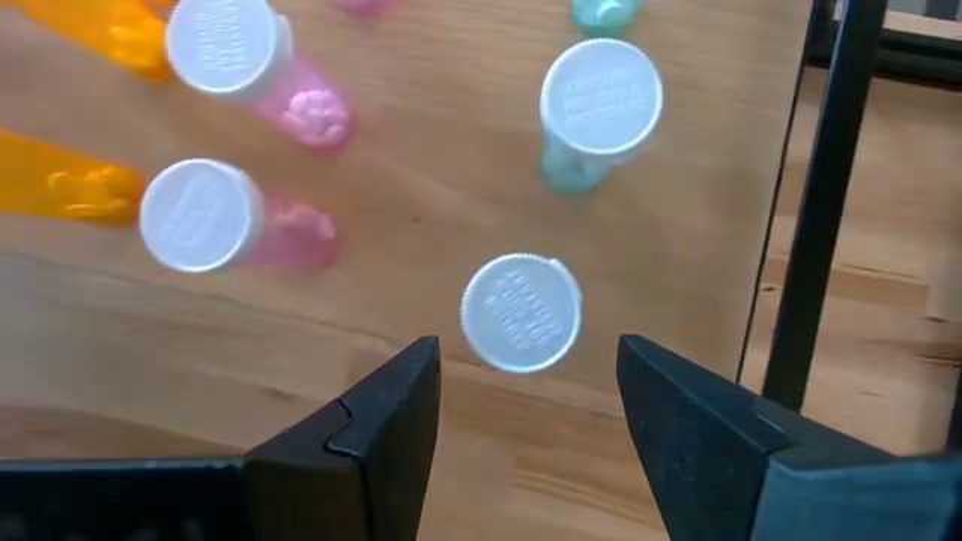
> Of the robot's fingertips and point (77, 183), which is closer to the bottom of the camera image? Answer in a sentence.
The robot's fingertips are closer to the bottom edge than point (77, 183).
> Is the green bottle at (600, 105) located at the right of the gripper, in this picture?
yes
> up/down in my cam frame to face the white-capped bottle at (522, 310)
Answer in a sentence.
The answer is up.
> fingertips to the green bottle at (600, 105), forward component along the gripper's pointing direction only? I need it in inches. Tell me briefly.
0.6 in or so.
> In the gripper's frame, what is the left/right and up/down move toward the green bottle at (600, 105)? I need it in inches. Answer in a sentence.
It's 0.5 in right and 2.1 in up.
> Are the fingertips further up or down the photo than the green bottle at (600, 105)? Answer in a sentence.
The fingertips are further down in the photo.
